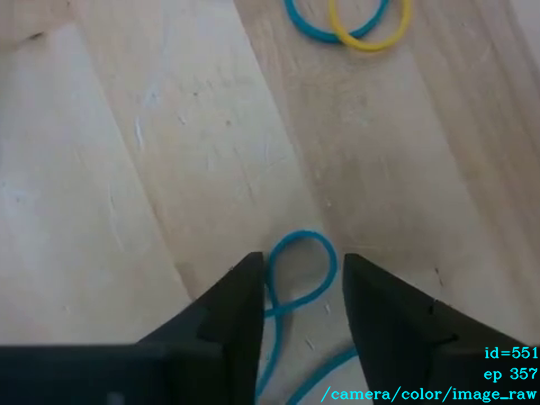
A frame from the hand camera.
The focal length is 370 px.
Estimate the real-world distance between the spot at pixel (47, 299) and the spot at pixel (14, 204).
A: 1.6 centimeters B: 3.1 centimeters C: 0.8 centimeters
B
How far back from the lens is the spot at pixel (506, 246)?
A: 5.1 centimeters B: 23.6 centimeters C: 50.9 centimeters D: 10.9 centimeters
D
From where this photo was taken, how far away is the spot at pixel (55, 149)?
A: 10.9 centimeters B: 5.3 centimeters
A
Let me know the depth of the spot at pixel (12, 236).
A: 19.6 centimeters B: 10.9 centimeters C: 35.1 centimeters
B
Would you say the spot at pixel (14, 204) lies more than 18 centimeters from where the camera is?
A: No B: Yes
A
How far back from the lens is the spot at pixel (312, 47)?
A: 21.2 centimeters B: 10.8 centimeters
B
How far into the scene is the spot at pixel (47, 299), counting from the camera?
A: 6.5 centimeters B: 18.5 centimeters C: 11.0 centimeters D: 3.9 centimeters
C
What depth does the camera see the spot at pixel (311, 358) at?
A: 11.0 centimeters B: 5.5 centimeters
A
